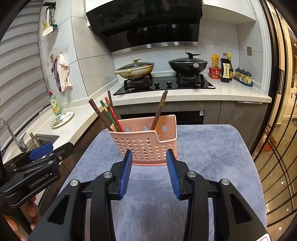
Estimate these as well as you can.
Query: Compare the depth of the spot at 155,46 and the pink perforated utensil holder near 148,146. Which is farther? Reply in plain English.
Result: Between the pink perforated utensil holder near 148,146 and the spot at 155,46, the one that lies farther from the camera is the spot at 155,46.
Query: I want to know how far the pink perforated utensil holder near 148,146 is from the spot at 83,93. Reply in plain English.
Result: Straight-line distance, the pink perforated utensil holder near 148,146 to the spot at 83,93: 72.5 cm.
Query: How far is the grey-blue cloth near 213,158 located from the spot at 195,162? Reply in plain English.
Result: Taking depth into account, the grey-blue cloth near 213,158 and the spot at 195,162 are 6.6 cm apart.
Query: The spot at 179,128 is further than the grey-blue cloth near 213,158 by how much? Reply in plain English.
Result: The extra depth of the spot at 179,128 over the grey-blue cloth near 213,158 is 16.3 cm.
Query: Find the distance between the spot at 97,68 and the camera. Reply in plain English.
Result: Looking through the camera, the spot at 97,68 is about 83.9 cm away.
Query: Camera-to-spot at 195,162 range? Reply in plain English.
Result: The spot at 195,162 appears at a camera distance of 33.1 cm.
